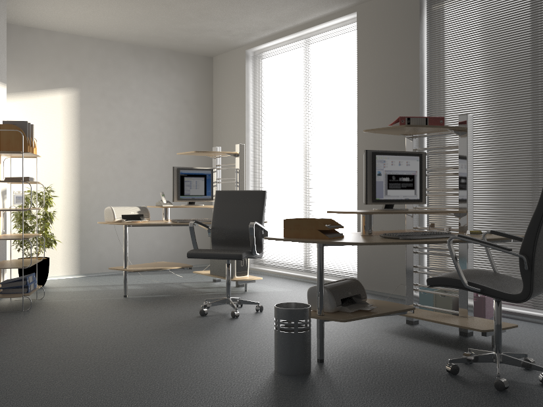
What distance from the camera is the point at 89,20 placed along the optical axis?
6532mm

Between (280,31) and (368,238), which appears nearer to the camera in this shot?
(368,238)

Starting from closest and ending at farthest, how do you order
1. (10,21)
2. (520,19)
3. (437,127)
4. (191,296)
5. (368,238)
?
(368,238), (437,127), (520,19), (191,296), (10,21)

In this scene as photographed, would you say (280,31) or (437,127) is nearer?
(437,127)

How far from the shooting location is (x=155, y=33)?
23.2 feet

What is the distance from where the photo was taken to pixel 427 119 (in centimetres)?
410

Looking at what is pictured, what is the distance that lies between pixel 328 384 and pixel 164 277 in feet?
14.1

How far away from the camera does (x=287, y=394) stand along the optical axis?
293cm

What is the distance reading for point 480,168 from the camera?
5.10 meters

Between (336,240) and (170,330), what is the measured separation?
160 cm

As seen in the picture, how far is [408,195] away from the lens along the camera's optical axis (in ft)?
13.6

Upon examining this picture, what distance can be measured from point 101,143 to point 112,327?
3494 millimetres

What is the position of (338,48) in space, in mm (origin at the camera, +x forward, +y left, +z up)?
(6466, -742, 1713)

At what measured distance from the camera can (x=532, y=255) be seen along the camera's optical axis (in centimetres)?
294

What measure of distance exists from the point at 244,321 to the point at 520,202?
96.1 inches

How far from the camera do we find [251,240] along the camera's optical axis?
479 centimetres

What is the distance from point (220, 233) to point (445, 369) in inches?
95.6

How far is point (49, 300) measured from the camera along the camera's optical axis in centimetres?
549

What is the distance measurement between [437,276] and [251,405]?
4.14 feet

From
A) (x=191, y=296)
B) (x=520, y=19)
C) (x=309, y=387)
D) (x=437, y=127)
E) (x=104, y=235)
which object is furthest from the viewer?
(x=104, y=235)

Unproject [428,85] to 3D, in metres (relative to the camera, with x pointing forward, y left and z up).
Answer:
(5.50, -1.47, 1.11)

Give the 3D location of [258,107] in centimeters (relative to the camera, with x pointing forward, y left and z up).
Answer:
(774, 17, 128)

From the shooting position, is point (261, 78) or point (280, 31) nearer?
point (280, 31)
